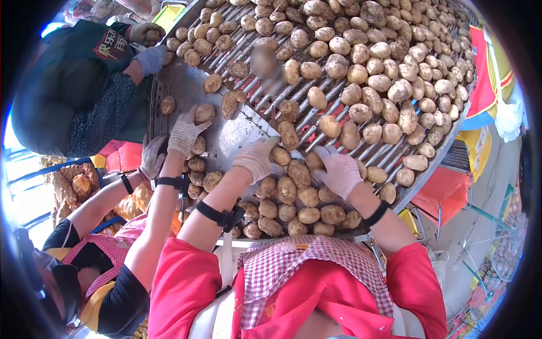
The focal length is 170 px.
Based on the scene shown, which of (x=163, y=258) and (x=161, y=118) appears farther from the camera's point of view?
(x=161, y=118)

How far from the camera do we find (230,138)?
0.498 metres

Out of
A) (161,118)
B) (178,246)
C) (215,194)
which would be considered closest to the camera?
(178,246)

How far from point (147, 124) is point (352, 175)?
0.655m

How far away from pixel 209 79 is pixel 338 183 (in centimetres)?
43.7

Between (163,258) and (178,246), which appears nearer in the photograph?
(163,258)

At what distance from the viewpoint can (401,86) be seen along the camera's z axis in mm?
305

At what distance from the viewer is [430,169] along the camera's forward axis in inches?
13.69

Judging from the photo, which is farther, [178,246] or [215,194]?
[215,194]

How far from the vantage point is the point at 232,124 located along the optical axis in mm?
490

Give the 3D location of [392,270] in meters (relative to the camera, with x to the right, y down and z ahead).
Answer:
(0.219, 0.171, 0.211)

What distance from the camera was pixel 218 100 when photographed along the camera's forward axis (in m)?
0.477

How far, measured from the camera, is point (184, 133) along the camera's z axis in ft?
1.408

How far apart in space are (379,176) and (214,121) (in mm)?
512

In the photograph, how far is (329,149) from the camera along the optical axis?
39.9 centimetres

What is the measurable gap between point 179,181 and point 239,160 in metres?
0.206

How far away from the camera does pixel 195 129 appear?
44.0 cm

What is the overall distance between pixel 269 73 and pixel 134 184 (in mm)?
554

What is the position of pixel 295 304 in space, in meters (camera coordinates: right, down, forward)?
(0.032, 0.156, 0.163)

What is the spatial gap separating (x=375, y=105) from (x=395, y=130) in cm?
8.8

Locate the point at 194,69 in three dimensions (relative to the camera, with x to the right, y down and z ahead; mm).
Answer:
(-244, -342, 456)

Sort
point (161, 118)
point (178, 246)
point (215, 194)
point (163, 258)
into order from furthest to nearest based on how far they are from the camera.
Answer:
point (161, 118) → point (215, 194) → point (178, 246) → point (163, 258)

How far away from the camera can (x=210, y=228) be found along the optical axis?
12.77 inches
